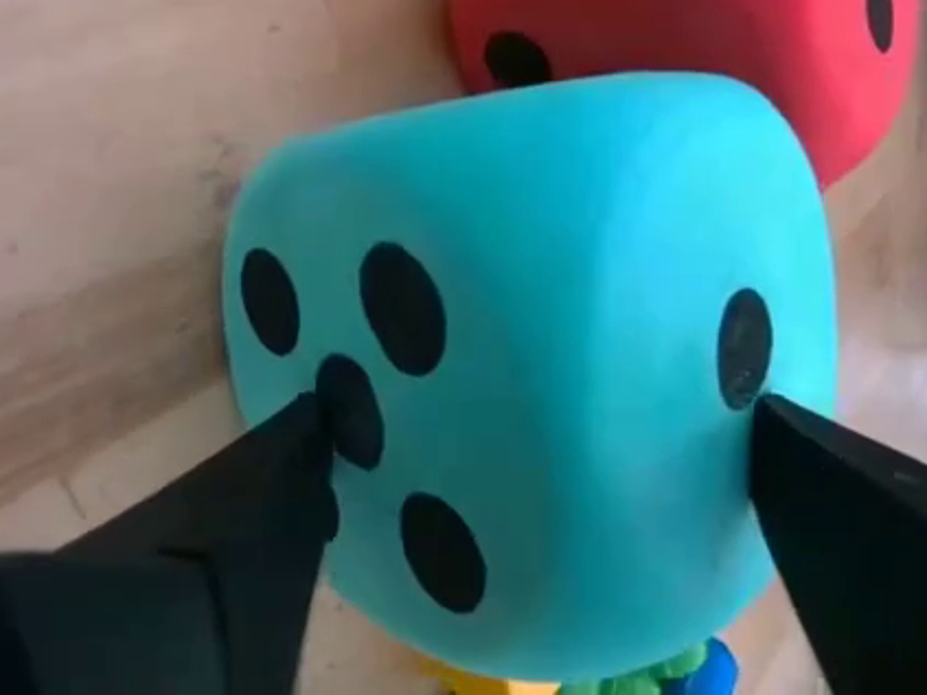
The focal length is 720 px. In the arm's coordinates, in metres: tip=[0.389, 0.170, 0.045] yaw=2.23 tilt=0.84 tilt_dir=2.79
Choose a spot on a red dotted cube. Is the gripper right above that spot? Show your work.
Red dotted cube: pixel (693, 5)
Going straight down, the gripper lands at: (544, 423)
Offset right in the picture ≈ 0.037 m
Offset up in the picture ≈ 0.076 m
Picture right, in the arm's axes = (cos(yaw), sin(yaw)) = (cos(2.23), sin(2.23)) = (-0.612, 0.790)
Picture up, in the arm's axes = (-sin(yaw), cos(yaw)) = (-0.790, -0.612)
Move = offset right * picture right + offset up * picture up = 0.037 * (-0.612, 0.790) + 0.076 * (-0.790, -0.612) = (-0.083, -0.017) m
Goal = tip + move = (0.389, 0.170) + (-0.083, -0.017) = (0.306, 0.153) m
Length of the move = sqrt((-0.083)^2 + (-0.017)^2) = 0.085 m
Lined up (within 0.02 m)? 0.085 >= 0.02, so no
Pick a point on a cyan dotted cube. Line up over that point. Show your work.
Cyan dotted cube: pixel (562, 347)
Going straight down, the gripper lands at: (544, 423)
Offset right in the picture ≈ -0.021 m (measured in the arm's xy plane; from this camera angle, the point appears right of the landing spot)
Offset up in the picture ≈ 0.012 m
Picture right, in the arm's axes = (cos(yaw), sin(yaw)) = (cos(2.23), sin(2.23)) = (-0.612, 0.790)
Picture up, in the arm's axes = (-sin(yaw), cos(yaw)) = (-0.790, -0.612)
Move = offset right * picture right + offset up * picture up = -0.021 * (-0.612, 0.790) + 0.012 * (-0.790, -0.612) = (0.003, -0.024) m
Goal = tip + move = (0.389, 0.170) + (0.003, -0.024) = (0.392, 0.146) m
Length of the move = sqrt(0.003^2 + (-0.024)^2) = 0.024 m
Lined up before the move (within 0.02 m)? 0.024 >= 0.02, so no
